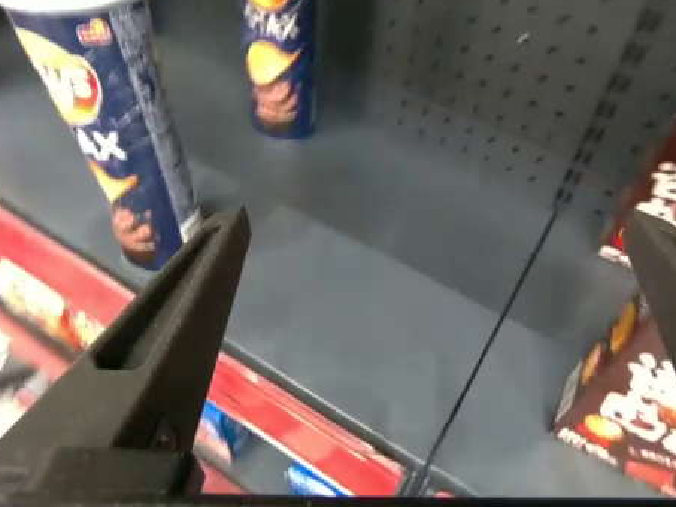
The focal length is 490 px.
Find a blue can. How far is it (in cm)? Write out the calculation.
Pixel: (285, 29)
Opposite edges: (245, 54), (313, 53)
Span in the image = sqrt((313 - 245)^2 + (54 - 53)^2) = 68 px
Actual span ≈ 6.1 cm
Distance from the camera = focal length * actual span / span in the image = 490 * 6.1 / 68 = 44.0 cm
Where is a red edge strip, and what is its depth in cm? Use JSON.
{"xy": [246, 395], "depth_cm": 33.0}
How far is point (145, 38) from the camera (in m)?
0.25
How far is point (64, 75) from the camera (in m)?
0.24
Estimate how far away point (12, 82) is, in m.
0.51
